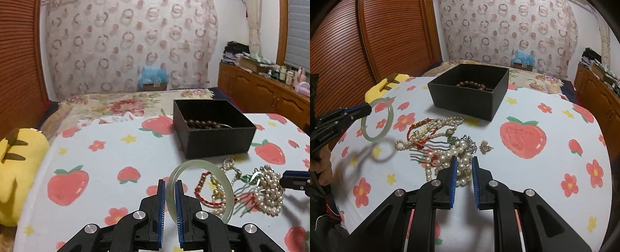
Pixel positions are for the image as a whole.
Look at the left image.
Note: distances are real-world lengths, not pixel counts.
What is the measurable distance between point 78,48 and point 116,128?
193.5 cm

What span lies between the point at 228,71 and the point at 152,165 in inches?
84.60

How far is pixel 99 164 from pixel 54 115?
94.7cm

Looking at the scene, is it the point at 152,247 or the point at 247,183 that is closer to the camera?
the point at 152,247

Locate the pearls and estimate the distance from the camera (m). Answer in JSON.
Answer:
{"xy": [270, 188], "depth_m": 0.165}

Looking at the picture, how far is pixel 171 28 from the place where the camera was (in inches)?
70.57

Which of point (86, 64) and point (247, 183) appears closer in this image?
point (247, 183)

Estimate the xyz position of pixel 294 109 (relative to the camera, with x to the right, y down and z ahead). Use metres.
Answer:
(1.194, -0.191, 0.956)

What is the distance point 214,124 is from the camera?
31.2cm

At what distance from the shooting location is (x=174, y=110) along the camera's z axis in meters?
0.32

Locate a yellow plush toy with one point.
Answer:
(12, 171)

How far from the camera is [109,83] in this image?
2025mm

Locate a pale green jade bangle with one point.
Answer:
(191, 161)

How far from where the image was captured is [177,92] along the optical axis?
4.596ft

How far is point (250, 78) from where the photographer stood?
1.53 meters

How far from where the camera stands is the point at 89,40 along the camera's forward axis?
5.531 feet

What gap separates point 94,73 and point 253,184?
2.13 meters

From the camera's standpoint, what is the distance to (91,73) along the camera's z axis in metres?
1.90

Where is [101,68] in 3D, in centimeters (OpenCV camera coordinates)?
(-71.0, -76.8, 190.5)

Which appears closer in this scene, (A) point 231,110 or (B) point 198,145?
(B) point 198,145
